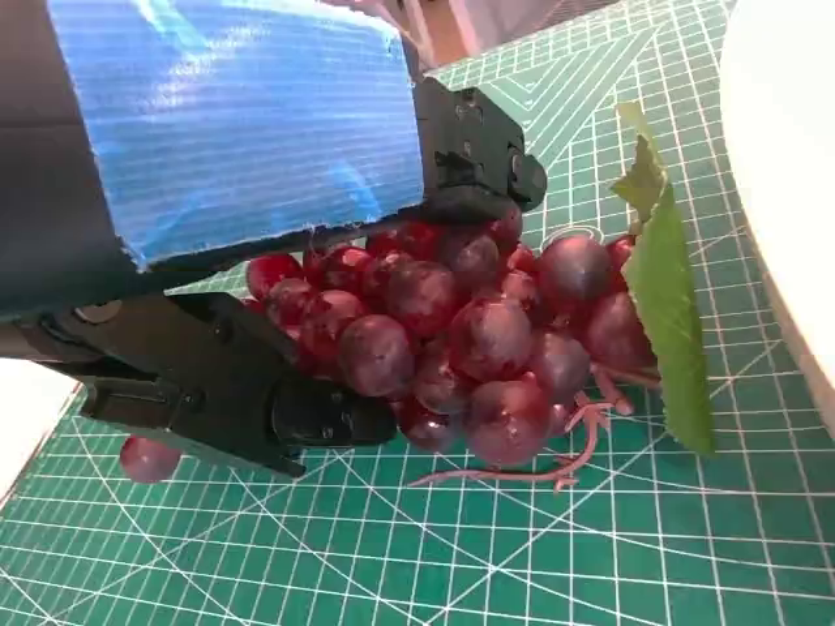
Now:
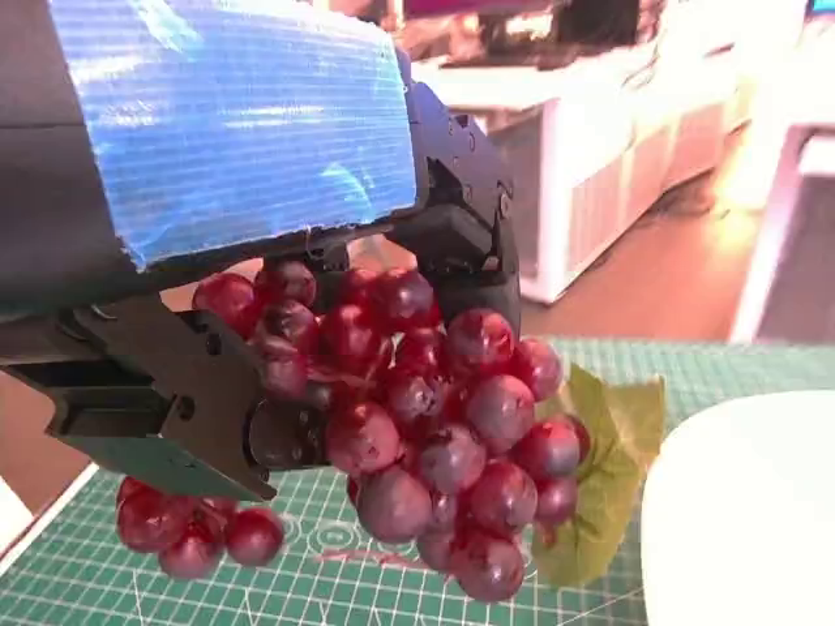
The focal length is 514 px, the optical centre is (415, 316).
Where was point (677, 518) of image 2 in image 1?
[782, 65]
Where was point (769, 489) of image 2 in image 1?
out of view
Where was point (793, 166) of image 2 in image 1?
out of view
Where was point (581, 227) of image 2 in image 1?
out of view
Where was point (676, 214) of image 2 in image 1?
out of view
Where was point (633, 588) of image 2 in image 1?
[734, 228]
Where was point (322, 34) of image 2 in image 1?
moved
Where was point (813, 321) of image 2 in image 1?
out of view
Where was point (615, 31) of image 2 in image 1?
out of view
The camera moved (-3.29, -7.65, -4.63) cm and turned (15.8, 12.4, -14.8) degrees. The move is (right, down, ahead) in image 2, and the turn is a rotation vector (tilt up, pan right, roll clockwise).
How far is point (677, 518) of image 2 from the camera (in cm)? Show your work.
Same point in image 1: (782, 65)
Lens distortion: small
With the camera's turn undone = (782, 65) rotated by (-15.8, -12.4, 14.8) degrees = (644, 310)
Parallax in y = 310 - 518 = -208 px
Pixels from centre = 310 - 316 = -6 px
Depth = (focal length * move down - pixels from centre * move ahead) / parallax = (514 * (-7.65) - (-6) * (-4.63)) / (-208) = (-3932.1 - 27.78) / (-208) = -3959.88 / (-208) = 19.0 cm
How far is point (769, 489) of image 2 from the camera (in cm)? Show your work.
Same point in image 1: out of view, so can't triangulate
Depth ~ 22.2 cm
